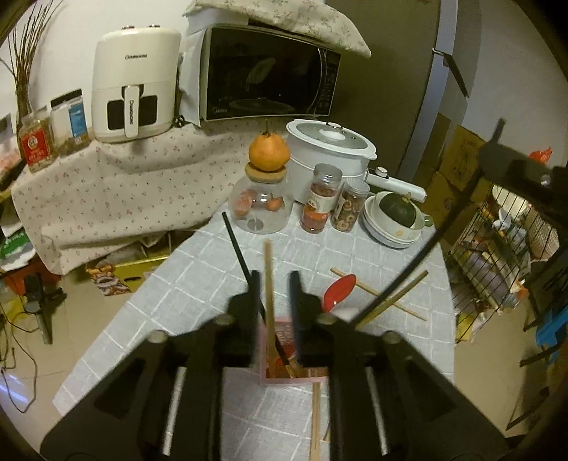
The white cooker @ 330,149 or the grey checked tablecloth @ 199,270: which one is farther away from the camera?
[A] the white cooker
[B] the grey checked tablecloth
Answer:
[A] the white cooker
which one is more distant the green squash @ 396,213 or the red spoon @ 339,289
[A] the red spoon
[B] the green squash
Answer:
[B] the green squash
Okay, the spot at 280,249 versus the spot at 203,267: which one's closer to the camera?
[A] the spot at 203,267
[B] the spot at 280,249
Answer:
[A] the spot at 203,267
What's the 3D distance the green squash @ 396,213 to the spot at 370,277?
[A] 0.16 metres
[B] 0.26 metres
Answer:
[A] 0.16 metres
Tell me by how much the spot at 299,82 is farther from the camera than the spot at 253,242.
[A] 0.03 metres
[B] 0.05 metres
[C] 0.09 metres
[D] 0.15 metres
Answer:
[C] 0.09 metres
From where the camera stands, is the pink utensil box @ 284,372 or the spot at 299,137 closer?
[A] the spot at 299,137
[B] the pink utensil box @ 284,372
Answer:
[B] the pink utensil box @ 284,372
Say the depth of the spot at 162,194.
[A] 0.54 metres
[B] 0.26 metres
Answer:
[A] 0.54 metres
